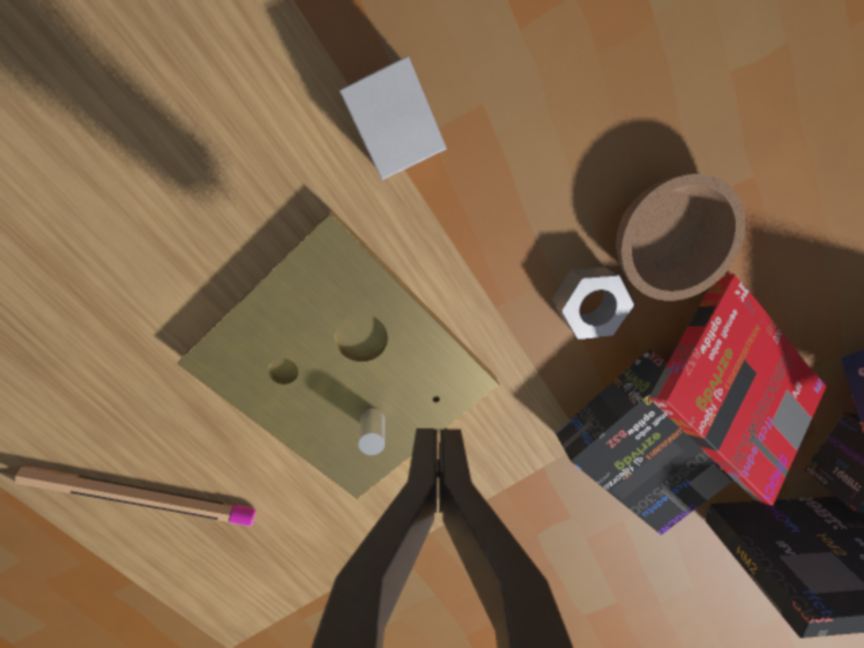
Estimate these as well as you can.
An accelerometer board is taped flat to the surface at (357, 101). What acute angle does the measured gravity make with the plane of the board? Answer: 90°.
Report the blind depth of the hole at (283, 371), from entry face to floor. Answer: 0.006 m.
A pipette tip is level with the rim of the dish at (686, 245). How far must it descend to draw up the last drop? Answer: 0.017 m.
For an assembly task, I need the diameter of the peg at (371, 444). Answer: 0.013 m.
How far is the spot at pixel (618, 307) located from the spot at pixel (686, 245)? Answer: 0.050 m.
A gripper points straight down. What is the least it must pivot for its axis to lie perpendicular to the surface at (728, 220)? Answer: 79°.
